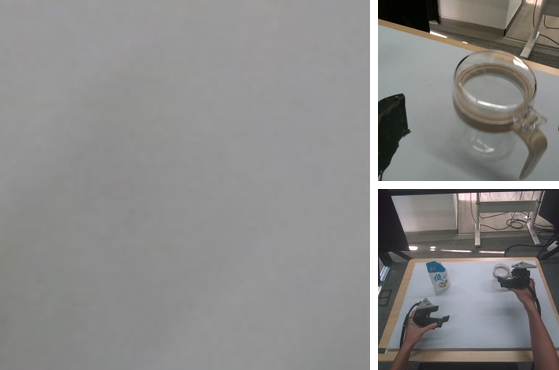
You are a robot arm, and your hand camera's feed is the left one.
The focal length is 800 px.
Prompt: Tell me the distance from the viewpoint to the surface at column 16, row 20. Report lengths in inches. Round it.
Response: The camera is 7 in from the surface at column 16, row 20.

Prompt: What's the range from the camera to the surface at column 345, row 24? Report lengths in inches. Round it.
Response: Depth: 8 in.

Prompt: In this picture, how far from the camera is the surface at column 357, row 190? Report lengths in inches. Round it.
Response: I'd say 7 in.

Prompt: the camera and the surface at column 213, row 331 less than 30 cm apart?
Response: yes

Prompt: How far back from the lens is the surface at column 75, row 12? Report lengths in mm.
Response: About 184 mm from the camera.

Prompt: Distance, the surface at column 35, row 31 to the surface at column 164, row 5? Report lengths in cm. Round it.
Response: Somewhere around 3 cm.

